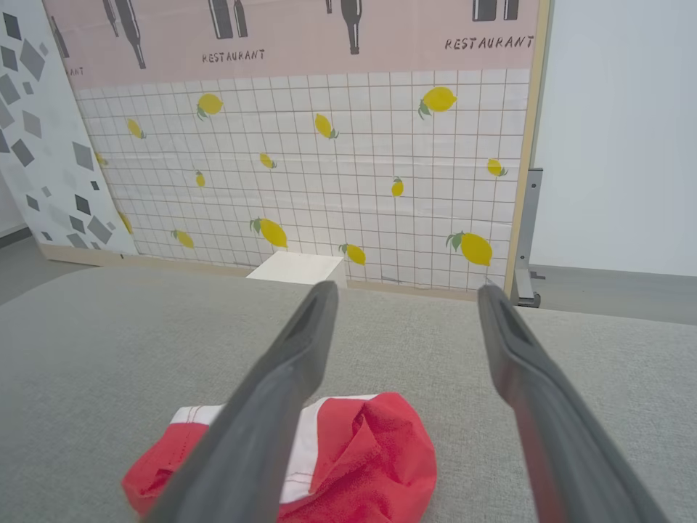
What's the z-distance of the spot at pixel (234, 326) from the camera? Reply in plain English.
The spot at pixel (234, 326) appears at a camera distance of 42.8 cm.
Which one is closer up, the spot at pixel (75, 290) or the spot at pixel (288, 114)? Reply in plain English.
Comparing how far the spot at pixel (75, 290) and the spot at pixel (288, 114) are from the camera, the nearer is the spot at pixel (75, 290).
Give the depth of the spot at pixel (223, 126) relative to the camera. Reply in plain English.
The photo places the spot at pixel (223, 126) at a depth of 97.4 cm.
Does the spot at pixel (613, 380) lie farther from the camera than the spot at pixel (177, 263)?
Nope.
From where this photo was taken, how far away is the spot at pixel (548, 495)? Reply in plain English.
The camera depth at the spot at pixel (548, 495) is 5.8 cm.
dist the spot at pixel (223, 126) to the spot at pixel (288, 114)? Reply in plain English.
Straight-line distance, the spot at pixel (223, 126) to the spot at pixel (288, 114): 19.6 cm.
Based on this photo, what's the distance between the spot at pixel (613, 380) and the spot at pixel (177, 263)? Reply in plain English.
The real-world distance between the spot at pixel (613, 380) and the spot at pixel (177, 263) is approximately 127.4 cm.
